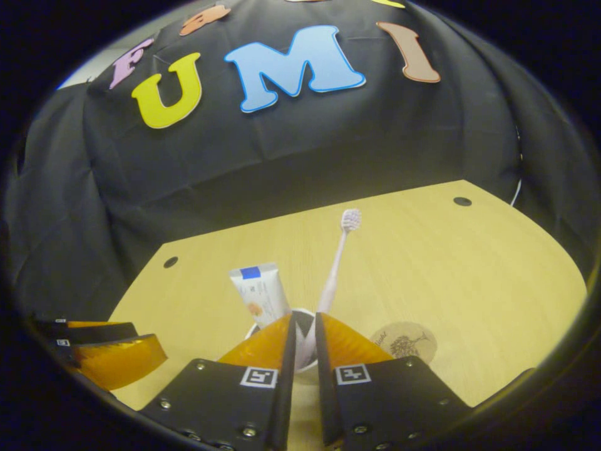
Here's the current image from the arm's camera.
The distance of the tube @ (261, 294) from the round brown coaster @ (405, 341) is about 17.5 centimetres.
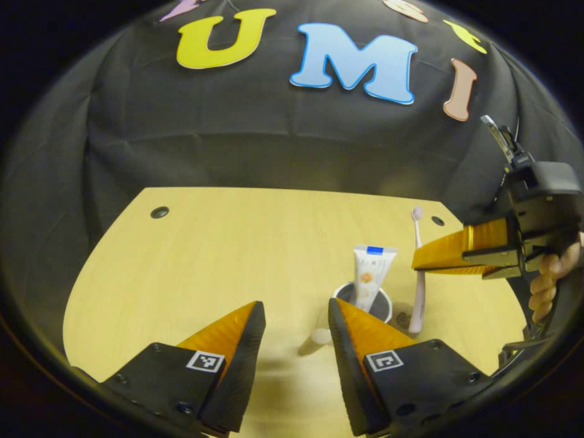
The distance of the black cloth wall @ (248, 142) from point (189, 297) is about 47.3 centimetres.
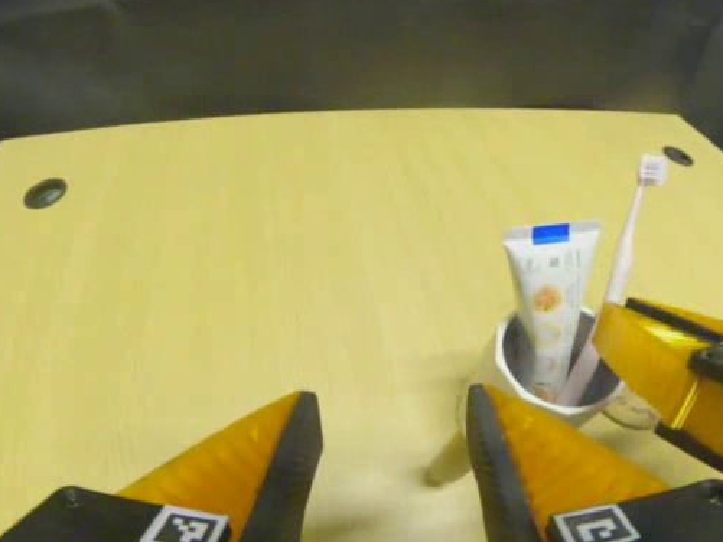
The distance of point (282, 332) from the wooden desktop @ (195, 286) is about 9.4 centimetres.
